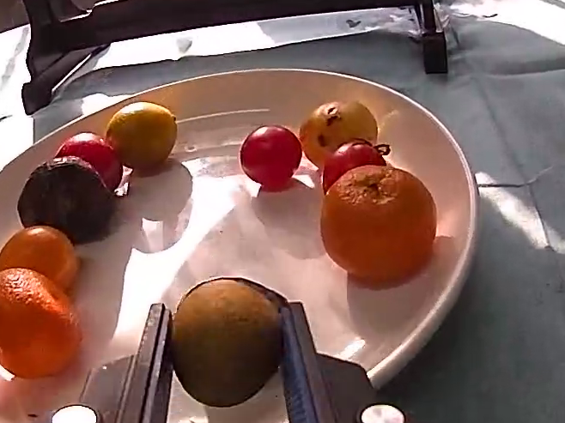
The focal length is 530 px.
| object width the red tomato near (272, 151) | 0.03 meters. |
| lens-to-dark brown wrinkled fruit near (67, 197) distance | 0.25 meters. |
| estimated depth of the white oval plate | 0.26 meters. |
